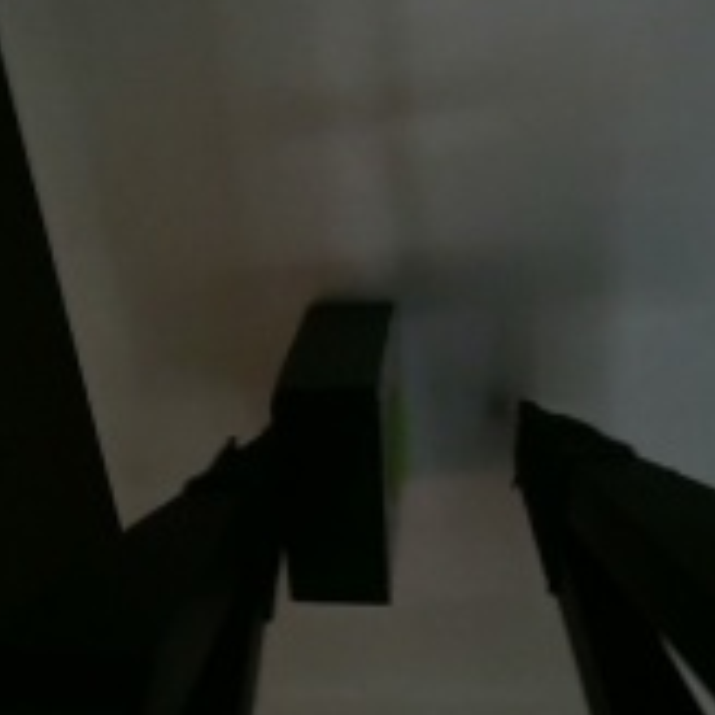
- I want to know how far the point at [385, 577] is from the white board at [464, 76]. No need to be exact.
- Around 8 cm
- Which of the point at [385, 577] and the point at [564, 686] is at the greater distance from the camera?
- The point at [564, 686]
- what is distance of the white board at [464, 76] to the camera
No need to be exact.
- Around 14 cm
